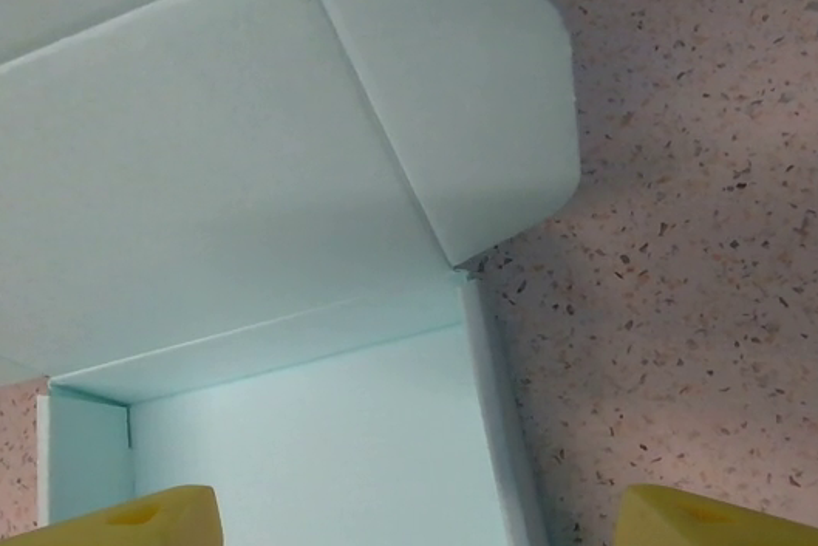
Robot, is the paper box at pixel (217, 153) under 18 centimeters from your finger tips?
Yep.
